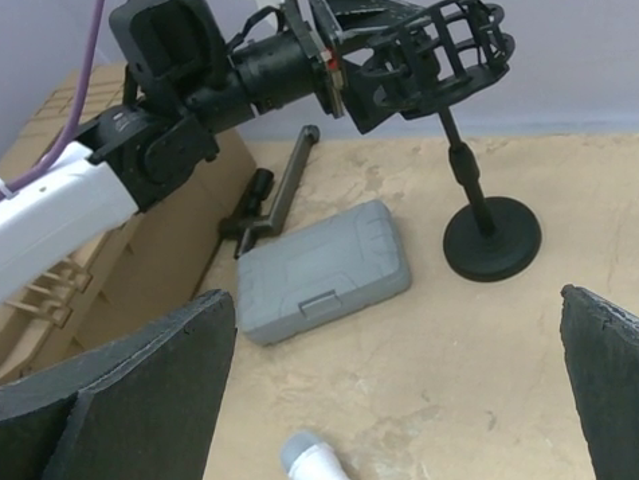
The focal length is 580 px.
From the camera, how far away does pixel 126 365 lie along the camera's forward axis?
0.10 meters

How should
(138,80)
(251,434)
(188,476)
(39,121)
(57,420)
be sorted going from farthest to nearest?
1. (39,121)
2. (251,434)
3. (138,80)
4. (188,476)
5. (57,420)

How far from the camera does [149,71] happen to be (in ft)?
1.44

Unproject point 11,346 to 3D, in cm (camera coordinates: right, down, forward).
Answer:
(-27.8, 9.7, 57.3)

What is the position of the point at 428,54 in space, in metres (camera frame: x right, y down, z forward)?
(0.076, -0.128, 0.395)

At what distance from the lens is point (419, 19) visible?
0.39 metres

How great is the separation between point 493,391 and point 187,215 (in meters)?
0.43

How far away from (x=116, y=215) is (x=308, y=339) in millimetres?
285

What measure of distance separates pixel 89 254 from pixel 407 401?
350 mm

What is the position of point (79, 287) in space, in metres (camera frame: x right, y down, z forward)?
(-0.232, 0.046, 0.608)

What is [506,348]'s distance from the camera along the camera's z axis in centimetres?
55.6

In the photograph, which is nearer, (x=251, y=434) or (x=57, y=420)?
(x=57, y=420)

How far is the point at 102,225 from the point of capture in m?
0.45

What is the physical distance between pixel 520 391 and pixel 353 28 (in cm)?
35.2

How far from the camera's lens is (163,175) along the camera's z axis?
0.47 metres

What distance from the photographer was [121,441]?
0.09 metres

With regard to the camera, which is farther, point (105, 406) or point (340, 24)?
point (340, 24)

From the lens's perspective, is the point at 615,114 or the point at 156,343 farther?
the point at 615,114

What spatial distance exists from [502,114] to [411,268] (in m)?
0.24

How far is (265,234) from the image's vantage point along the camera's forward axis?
79.8 cm

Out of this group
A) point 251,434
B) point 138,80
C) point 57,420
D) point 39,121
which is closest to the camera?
point 57,420

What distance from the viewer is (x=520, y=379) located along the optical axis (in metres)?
0.53

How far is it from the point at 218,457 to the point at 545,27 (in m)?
0.58
